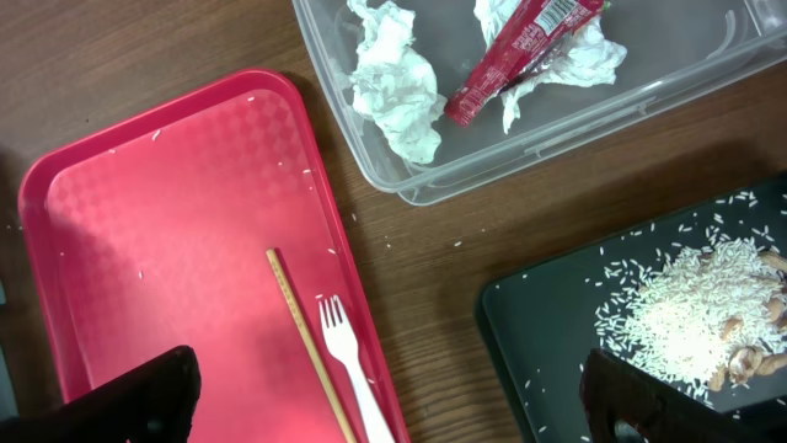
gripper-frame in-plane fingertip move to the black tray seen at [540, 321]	117mm to the right, 132mm down
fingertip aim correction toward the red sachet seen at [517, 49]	92mm to the right, 64mm up
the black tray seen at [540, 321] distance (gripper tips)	253mm
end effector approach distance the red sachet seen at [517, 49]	249mm
